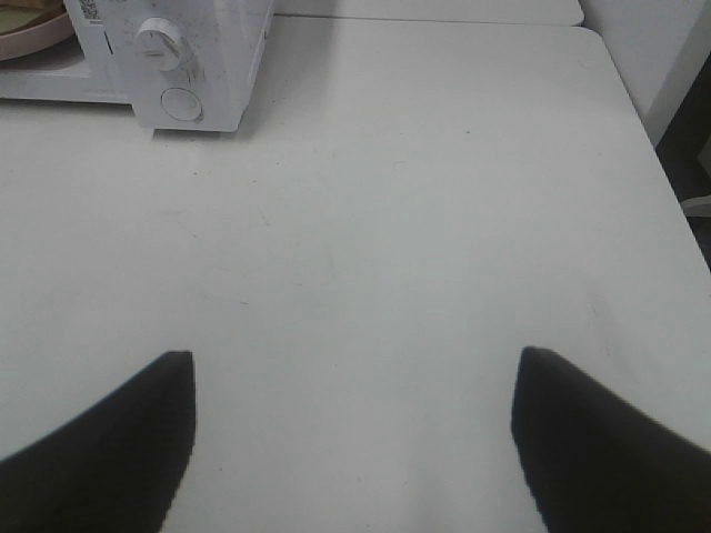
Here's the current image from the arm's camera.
To avoid the round button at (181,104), the gripper should sidestep right.
The microwave at (179,60) is, relative to the gripper in this image, on the left.
